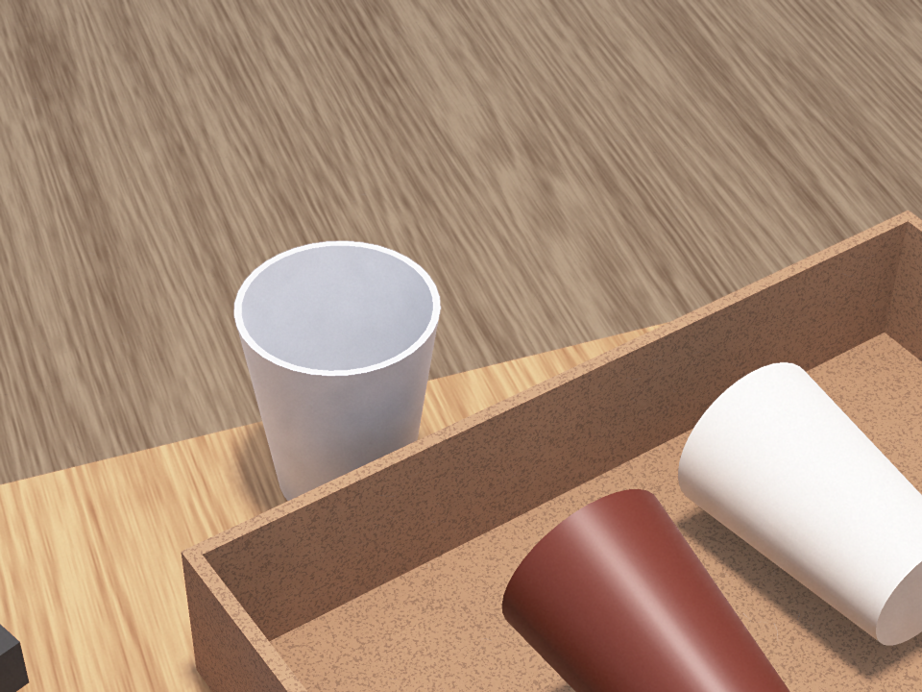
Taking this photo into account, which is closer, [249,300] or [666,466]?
[249,300]

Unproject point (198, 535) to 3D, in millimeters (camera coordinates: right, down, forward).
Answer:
(-120, 86, 870)

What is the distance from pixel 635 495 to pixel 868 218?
1.642 metres

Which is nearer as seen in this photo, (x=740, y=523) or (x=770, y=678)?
(x=770, y=678)

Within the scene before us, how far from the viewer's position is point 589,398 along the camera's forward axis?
0.856 meters

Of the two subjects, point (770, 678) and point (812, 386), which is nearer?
point (770, 678)

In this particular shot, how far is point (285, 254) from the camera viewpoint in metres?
0.856

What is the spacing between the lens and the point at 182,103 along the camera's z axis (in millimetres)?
2466

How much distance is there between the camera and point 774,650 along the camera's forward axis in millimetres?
820

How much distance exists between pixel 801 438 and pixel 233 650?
25.5 centimetres

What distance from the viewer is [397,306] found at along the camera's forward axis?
869 mm

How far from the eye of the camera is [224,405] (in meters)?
2.049

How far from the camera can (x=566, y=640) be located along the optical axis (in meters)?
0.708

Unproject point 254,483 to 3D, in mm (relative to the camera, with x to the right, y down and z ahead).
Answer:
(-97, 65, 895)

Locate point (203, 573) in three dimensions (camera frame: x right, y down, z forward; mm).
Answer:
(-102, 90, 754)

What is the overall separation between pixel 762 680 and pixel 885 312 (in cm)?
32.8

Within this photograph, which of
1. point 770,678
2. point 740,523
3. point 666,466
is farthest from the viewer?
point 666,466

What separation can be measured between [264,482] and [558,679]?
17.7 centimetres

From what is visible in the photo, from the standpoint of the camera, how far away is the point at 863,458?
2.649 feet

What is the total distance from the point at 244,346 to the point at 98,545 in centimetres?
12.3

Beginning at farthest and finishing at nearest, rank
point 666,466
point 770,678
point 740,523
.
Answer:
1. point 666,466
2. point 740,523
3. point 770,678

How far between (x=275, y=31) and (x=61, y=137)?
35.4 centimetres

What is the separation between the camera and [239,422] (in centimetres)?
202.9
